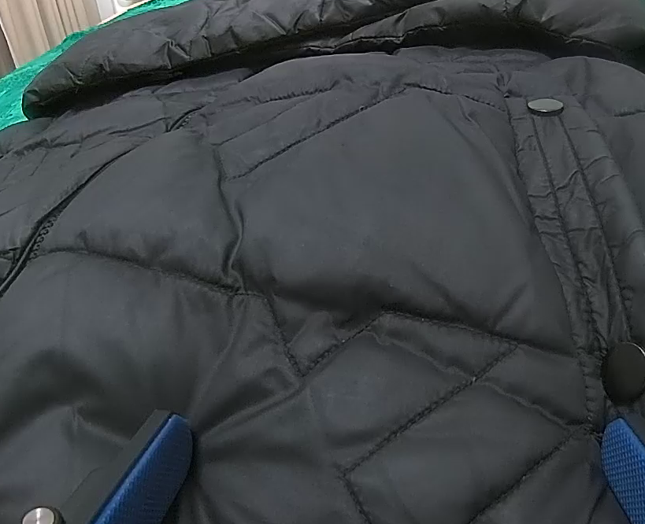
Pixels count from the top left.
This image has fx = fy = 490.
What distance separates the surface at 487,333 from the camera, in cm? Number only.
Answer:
10.0
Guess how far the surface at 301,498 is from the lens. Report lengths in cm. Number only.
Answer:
8.9
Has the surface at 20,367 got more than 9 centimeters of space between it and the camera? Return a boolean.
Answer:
True
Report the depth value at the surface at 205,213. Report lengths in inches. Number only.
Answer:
5.5
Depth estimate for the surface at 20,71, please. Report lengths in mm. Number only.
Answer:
818
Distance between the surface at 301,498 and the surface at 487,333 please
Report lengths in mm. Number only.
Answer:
53
